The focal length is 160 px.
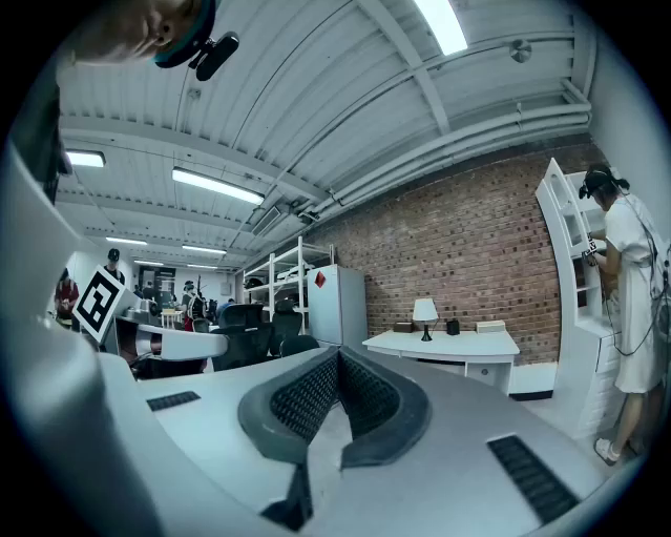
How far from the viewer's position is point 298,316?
72.77 inches

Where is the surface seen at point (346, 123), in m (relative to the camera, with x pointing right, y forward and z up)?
(0.107, 1.350, 1.572)

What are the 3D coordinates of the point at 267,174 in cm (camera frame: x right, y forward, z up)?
(-89.8, 180.3, 122.4)

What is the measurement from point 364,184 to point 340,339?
1899mm

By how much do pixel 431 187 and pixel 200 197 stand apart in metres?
3.594

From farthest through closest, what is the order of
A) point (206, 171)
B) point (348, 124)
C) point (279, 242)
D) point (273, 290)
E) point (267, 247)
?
point (267, 247), point (279, 242), point (273, 290), point (206, 171), point (348, 124)

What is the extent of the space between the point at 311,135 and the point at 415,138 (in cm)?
125.8

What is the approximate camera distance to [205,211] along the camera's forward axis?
259.1 cm

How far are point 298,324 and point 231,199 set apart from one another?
2465 mm

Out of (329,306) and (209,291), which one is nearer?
(329,306)

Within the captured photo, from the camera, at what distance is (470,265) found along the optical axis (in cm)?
127.3

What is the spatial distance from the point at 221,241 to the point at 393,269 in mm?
4609

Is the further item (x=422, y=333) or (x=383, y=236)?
(x=383, y=236)

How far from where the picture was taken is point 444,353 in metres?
0.877

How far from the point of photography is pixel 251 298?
435.7cm

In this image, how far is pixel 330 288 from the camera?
1714 mm

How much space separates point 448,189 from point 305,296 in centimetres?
225.8

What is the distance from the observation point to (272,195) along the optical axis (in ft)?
8.197

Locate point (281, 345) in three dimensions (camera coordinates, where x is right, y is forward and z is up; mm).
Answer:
(-508, 1372, -726)

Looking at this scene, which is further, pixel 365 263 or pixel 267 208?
pixel 267 208

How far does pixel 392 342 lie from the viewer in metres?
1.330

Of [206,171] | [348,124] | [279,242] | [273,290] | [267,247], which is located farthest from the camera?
[267,247]

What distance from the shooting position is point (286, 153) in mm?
1714
